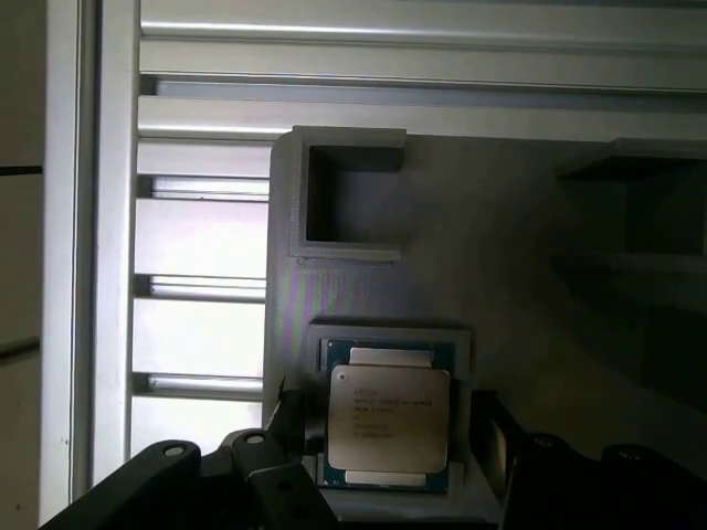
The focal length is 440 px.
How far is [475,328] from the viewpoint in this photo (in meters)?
0.17

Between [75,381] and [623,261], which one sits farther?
[75,381]

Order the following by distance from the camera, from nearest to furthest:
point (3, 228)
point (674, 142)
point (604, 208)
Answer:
point (674, 142) → point (604, 208) → point (3, 228)

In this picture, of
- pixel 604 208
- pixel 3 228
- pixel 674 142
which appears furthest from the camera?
pixel 3 228

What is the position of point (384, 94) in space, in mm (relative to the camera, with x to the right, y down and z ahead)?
(12, -69, 170)

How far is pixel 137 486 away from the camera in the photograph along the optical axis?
0.08 meters

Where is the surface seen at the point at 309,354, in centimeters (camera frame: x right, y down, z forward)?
(-1.6, 3.1, 15.8)

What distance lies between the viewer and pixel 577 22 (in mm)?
167

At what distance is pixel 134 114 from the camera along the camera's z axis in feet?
0.56

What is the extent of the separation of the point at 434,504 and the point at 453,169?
12.4 cm

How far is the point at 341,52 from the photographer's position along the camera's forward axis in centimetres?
16.9

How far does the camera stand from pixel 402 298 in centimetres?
16.5

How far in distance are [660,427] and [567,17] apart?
163 millimetres

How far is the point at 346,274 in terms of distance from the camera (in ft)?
0.54

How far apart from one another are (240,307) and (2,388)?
1.28 metres

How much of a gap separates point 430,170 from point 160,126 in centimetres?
10.7

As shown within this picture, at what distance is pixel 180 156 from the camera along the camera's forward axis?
0.564ft

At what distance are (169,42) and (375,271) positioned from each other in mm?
121

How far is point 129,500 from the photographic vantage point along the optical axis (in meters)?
0.08

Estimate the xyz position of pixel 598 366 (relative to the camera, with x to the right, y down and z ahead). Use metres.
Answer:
(0.093, 0.037, 0.165)

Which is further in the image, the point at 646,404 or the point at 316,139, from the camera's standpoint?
the point at 646,404

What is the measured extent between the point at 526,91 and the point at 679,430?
0.14 meters

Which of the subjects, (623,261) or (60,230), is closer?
(623,261)
